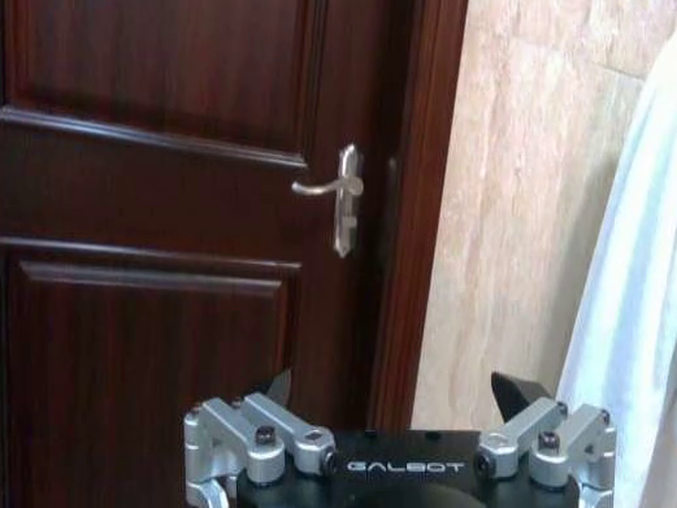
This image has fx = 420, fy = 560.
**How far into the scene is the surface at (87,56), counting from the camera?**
around 25.8in

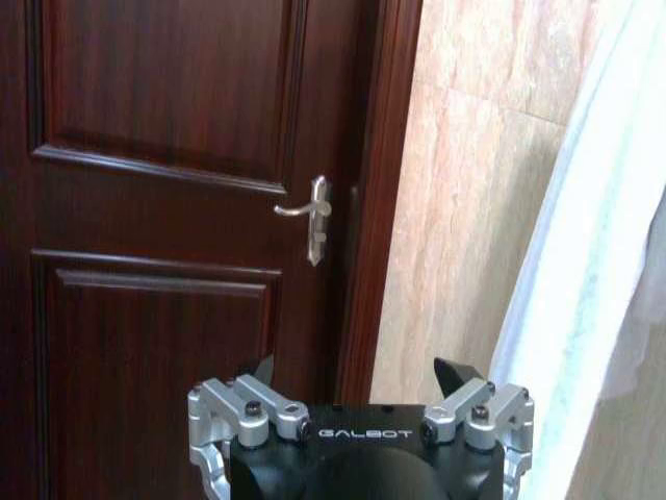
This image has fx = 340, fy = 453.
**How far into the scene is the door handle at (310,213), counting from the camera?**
around 29.8in

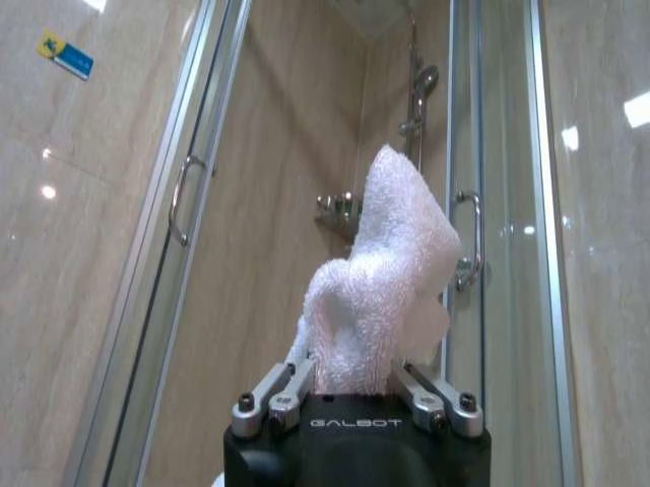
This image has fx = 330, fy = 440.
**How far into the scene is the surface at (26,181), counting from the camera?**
around 30.9in

